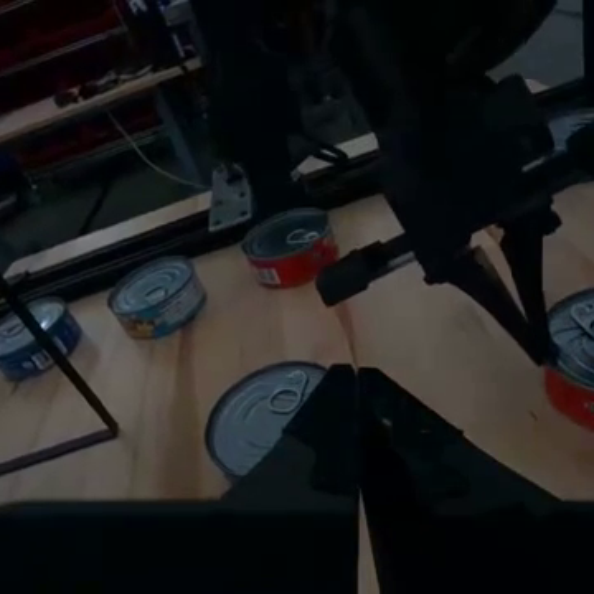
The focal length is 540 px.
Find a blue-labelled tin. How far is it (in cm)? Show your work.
Position in the image: (157, 297)
Edge pixels: (117, 319), (198, 279)
Span in the image = sqrt((198 - 117)^2 + (319 - 279)^2) = 90 px
Actual span: about 7.7 cm
Distance from the camera = focal length * actual span / span in the image = 540 * 7.7 / 90 = 46.2 cm
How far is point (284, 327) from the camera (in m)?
0.424
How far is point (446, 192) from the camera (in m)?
0.227
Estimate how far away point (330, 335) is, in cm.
39.9
